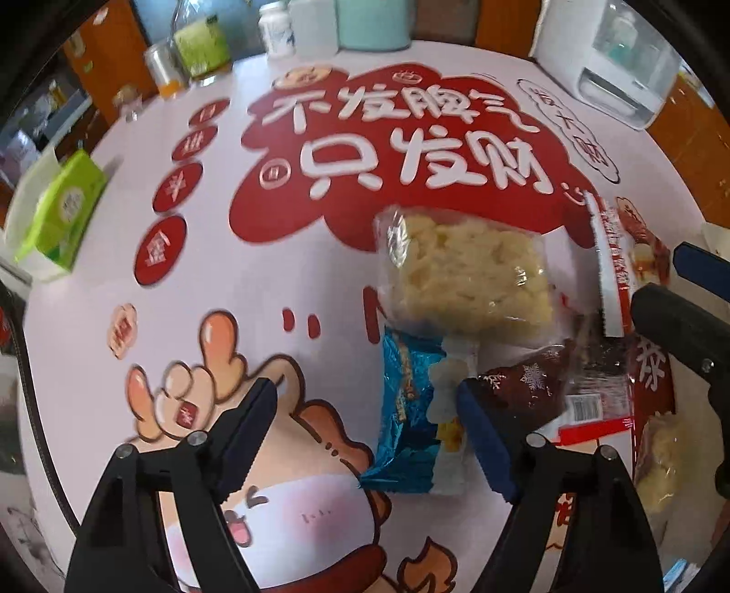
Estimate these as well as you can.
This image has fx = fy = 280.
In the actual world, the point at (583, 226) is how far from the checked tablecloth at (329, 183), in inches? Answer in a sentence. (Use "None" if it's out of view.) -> None
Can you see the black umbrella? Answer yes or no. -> no
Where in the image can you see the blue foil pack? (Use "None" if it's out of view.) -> (411, 411)
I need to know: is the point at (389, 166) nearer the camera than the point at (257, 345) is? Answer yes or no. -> no
